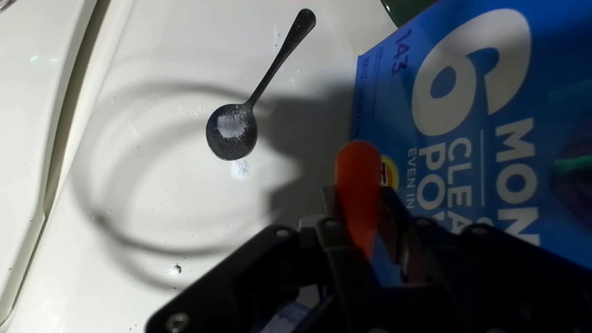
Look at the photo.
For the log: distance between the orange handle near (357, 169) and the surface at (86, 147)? ~7.1 inches
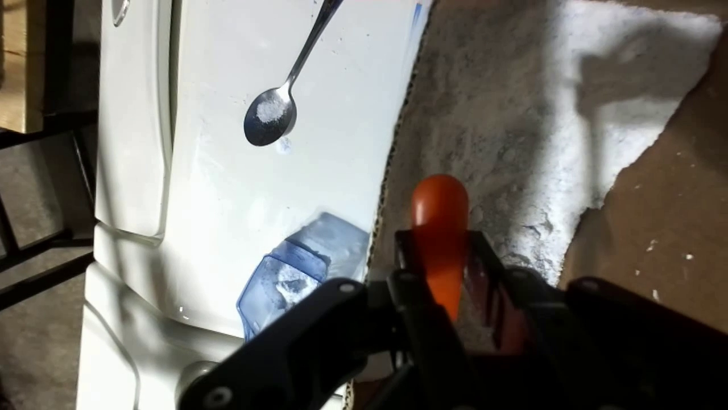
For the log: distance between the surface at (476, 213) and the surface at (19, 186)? ~63.8 inches
